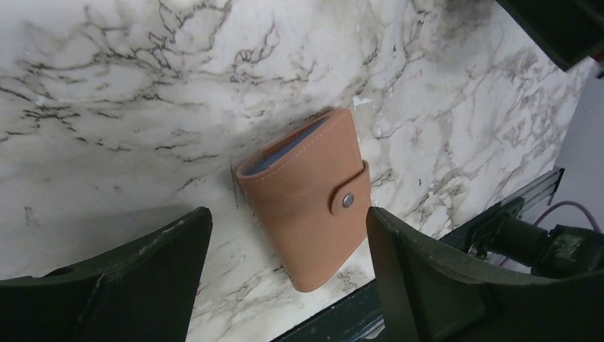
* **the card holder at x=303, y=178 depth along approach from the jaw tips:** 2cm.
